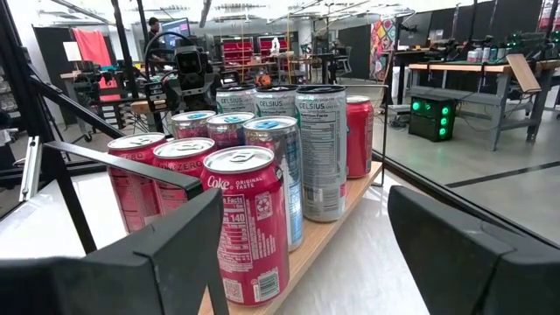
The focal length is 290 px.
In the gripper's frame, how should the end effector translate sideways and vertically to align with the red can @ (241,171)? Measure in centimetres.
left: 3.7 centimetres, then down: 2.4 centimetres
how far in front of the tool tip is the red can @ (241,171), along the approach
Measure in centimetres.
9.0 centimetres
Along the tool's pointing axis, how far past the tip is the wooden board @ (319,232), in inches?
7.2 inches
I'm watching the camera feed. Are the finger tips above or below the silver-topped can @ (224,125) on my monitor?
below
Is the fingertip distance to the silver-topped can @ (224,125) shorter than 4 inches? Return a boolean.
false
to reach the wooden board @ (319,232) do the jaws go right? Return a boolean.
true
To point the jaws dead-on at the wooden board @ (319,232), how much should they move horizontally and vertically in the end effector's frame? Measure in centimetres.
right: 3.6 centimetres, then down: 14.2 centimetres
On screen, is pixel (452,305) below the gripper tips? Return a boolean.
true
